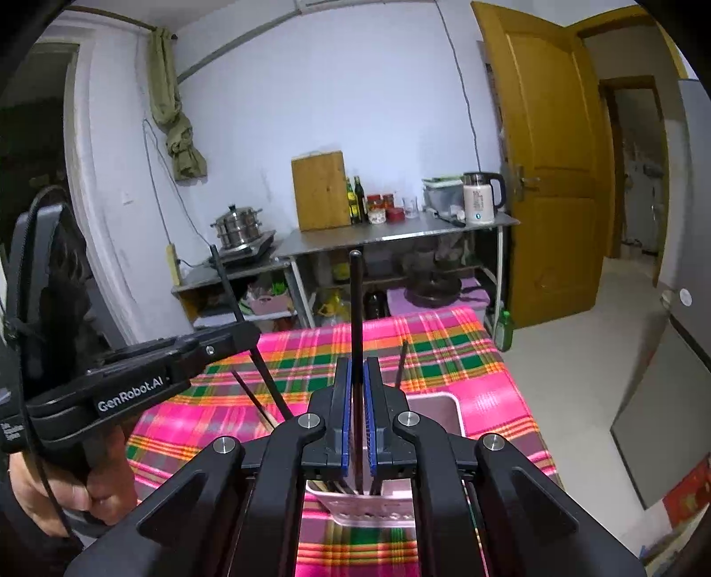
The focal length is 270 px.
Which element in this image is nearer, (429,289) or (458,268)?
(429,289)

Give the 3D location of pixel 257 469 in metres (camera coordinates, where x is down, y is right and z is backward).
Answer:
(0.049, -0.028, -0.063)

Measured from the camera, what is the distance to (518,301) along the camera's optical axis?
141.4cm

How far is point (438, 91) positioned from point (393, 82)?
272 millimetres

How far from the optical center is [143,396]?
7.5cm

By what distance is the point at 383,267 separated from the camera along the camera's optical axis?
5.278ft

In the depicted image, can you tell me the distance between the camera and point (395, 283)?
1.61 m

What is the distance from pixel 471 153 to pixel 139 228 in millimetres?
1925

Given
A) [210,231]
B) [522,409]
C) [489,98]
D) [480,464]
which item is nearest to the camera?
[480,464]

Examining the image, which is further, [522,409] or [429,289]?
[429,289]

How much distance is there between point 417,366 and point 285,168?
1454mm

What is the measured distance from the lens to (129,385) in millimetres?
70

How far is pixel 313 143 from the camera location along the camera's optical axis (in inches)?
55.60

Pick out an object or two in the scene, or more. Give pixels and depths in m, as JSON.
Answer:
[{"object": "pink holder", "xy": [438, 406], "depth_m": 0.257}]

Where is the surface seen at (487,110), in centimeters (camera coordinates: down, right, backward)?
(-115.7, 81.7, -123.4)

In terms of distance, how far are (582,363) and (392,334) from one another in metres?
1.35

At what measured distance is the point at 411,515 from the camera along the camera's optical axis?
222 millimetres

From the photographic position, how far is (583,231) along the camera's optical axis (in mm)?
1203
